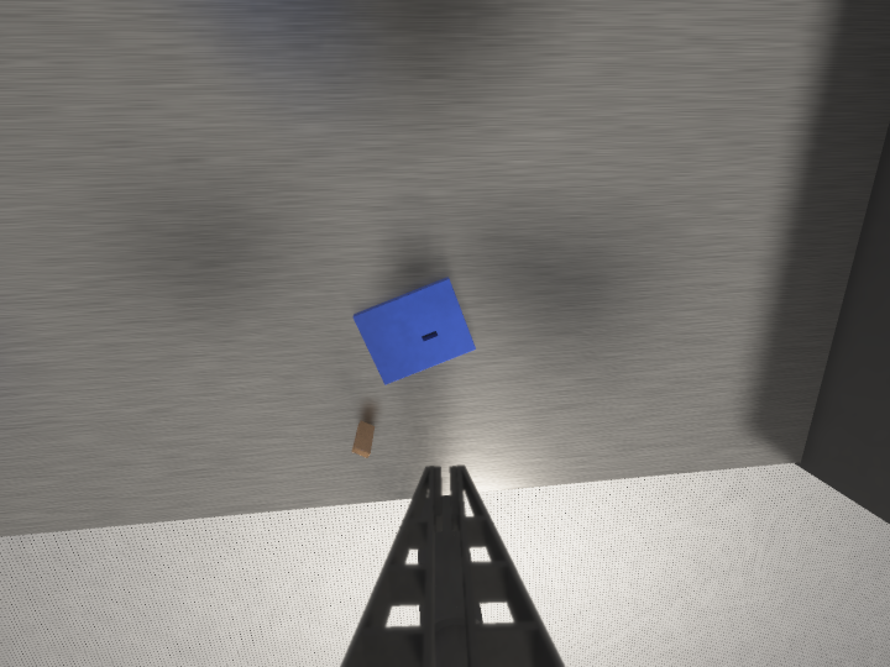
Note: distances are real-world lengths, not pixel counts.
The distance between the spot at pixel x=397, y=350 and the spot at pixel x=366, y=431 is 10.0 centimeters.
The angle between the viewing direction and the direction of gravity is 17°.
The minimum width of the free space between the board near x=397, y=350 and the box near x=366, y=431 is 5.6 centimeters.
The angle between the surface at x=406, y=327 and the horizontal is 0°.
